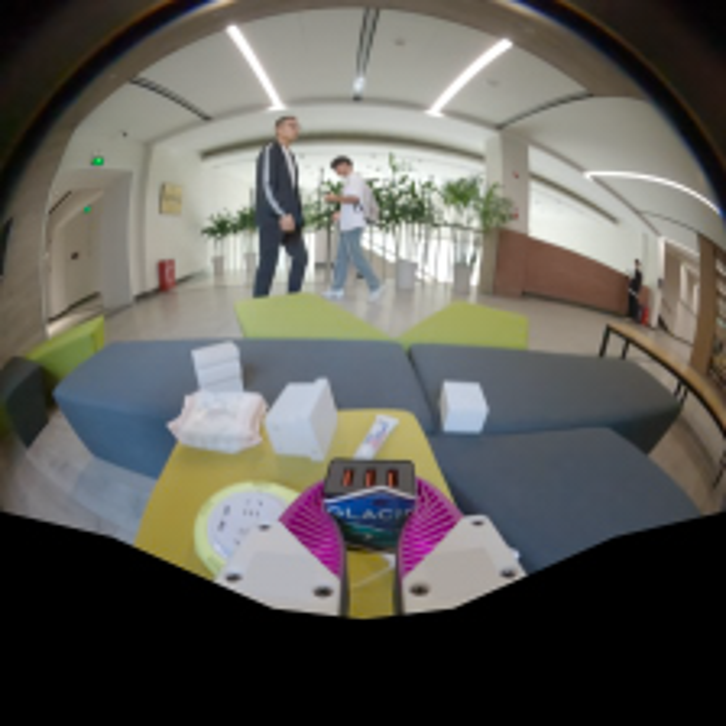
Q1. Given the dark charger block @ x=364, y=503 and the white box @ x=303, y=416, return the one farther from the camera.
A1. The white box.

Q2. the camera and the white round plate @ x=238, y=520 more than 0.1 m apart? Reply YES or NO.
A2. YES.

